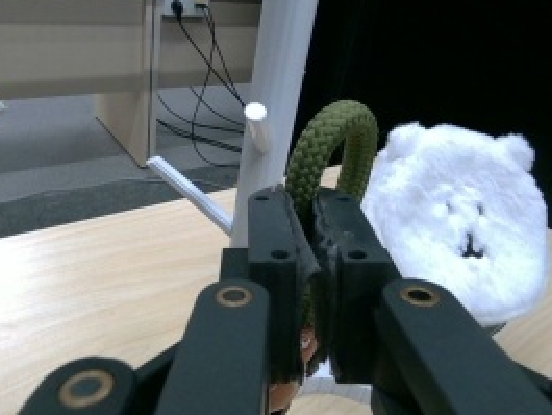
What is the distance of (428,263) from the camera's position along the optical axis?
10.76 inches

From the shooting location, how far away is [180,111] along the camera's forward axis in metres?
2.172

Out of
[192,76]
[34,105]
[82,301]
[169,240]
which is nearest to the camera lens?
[82,301]

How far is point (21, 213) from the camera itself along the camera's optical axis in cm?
142.1

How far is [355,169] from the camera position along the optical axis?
144 millimetres

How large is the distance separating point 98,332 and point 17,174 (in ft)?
5.021

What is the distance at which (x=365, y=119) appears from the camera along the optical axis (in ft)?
0.396

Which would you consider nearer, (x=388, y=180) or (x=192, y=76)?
(x=388, y=180)

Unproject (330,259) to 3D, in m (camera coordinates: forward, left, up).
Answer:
(0.088, -0.010, -0.010)

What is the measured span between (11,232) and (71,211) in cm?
19.4

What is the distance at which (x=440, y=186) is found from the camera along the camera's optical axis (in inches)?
11.51

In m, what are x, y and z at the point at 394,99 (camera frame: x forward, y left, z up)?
(1.330, -0.349, 0.319)

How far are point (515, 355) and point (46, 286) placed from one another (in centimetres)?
37.8

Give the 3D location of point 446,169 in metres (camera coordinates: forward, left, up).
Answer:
(0.294, -0.110, 0.024)

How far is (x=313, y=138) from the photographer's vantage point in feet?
0.372

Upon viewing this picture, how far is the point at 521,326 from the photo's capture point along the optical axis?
410mm

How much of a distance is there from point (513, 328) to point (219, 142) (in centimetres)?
176.0

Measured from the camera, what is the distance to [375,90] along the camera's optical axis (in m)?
1.387

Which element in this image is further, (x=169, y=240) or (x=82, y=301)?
(x=169, y=240)

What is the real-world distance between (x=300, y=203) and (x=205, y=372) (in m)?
0.071

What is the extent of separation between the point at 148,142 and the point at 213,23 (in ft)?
1.679

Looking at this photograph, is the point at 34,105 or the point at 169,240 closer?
the point at 169,240

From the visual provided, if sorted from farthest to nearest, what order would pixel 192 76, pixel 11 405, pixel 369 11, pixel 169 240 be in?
1. pixel 192 76
2. pixel 369 11
3. pixel 169 240
4. pixel 11 405
